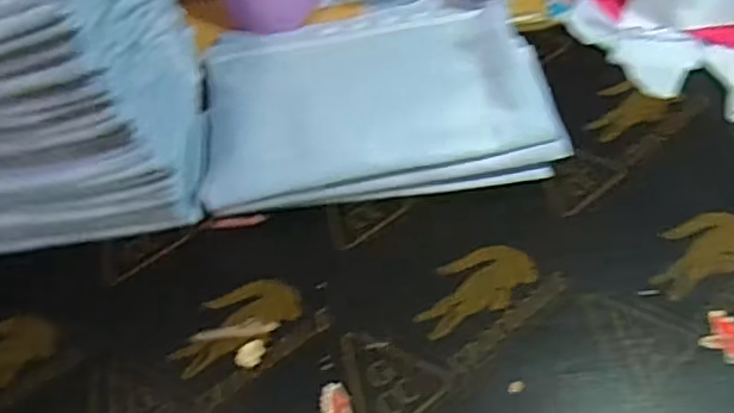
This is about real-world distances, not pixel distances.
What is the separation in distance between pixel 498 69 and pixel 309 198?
206 mm

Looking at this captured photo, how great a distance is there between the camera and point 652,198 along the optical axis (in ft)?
2.04

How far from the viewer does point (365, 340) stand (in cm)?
56.1

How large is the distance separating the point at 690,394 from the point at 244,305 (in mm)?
351

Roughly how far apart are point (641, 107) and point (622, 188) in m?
0.10

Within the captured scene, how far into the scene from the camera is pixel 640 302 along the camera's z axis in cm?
56.8

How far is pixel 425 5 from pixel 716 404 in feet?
1.47

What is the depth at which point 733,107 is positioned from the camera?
67.3 centimetres

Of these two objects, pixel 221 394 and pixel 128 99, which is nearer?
pixel 128 99

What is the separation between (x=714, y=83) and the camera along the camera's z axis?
2.259 feet

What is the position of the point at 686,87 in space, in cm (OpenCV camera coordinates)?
(31.8, -11.8, 68.9)

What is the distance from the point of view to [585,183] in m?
0.62

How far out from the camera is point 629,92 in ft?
2.24

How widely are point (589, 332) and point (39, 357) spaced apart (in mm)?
434

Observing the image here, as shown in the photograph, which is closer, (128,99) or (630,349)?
(128,99)

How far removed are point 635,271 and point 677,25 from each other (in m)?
0.28

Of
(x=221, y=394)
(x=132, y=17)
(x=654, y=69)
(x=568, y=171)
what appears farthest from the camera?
(x=654, y=69)

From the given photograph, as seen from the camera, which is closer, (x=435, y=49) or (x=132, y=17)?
(x=132, y=17)

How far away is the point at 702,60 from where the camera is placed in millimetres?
701

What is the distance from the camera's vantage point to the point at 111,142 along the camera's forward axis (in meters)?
0.50

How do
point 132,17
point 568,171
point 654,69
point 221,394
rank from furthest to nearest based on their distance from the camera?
point 654,69 → point 568,171 → point 221,394 → point 132,17

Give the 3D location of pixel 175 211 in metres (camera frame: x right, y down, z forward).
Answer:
(-0.159, 0.004, 0.585)

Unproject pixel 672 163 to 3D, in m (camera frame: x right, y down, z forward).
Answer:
(0.280, -0.039, 0.636)
